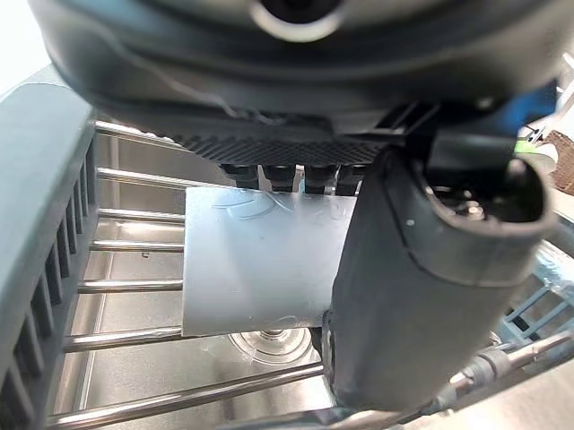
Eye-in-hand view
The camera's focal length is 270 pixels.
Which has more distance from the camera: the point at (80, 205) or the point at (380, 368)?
The point at (80, 205).

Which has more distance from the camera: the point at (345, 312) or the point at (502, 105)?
The point at (345, 312).

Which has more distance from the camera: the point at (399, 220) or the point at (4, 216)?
The point at (4, 216).

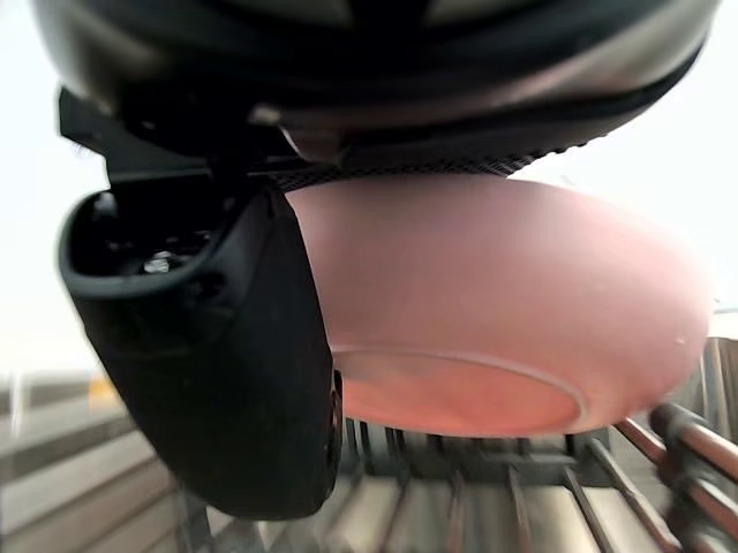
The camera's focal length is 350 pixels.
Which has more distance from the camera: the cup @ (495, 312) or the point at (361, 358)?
The point at (361, 358).

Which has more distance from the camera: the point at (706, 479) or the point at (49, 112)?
The point at (49, 112).

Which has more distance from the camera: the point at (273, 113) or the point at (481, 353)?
The point at (481, 353).

